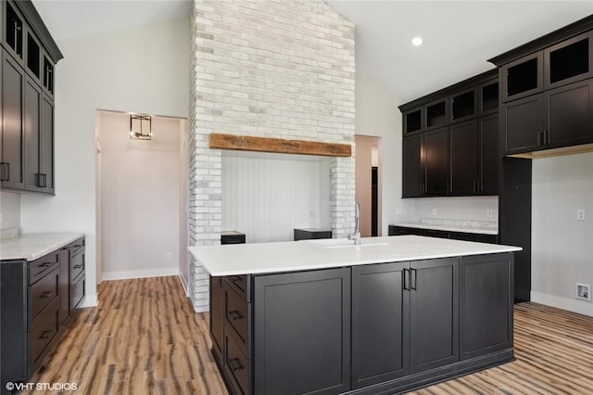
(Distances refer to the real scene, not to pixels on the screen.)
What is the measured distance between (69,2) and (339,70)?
3.12m

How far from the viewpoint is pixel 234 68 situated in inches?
167

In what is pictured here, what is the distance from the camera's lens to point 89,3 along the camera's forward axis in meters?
3.62

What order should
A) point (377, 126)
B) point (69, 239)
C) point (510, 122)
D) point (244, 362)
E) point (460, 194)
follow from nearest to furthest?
point (244, 362) < point (69, 239) < point (510, 122) < point (460, 194) < point (377, 126)

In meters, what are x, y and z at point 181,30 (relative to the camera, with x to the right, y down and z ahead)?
(-1.50, -2.17, 4.65)

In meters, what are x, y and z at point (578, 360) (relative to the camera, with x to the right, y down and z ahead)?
(2.18, 1.26, 2.77)

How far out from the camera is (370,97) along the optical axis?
6.01 m

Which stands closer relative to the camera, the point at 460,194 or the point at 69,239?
the point at 69,239

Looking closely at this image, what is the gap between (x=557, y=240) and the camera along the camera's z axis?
4109mm

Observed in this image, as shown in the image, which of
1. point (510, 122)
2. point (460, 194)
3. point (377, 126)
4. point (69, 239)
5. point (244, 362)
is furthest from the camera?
point (377, 126)

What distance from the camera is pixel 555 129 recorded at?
11.5ft

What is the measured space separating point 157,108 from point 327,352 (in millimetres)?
3725

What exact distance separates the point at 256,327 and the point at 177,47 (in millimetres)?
4019

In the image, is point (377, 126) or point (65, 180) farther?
point (377, 126)

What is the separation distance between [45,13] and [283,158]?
3.02m

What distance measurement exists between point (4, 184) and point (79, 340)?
58.3 inches

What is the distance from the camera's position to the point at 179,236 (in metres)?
6.05

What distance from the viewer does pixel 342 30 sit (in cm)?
486

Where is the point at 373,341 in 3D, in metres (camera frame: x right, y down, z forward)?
(0.47, 0.88, 2.20)

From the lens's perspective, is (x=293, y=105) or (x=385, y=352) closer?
(x=385, y=352)

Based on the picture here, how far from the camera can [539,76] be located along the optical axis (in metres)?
3.68

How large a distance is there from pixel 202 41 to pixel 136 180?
281 centimetres

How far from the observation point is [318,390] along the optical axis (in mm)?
2020
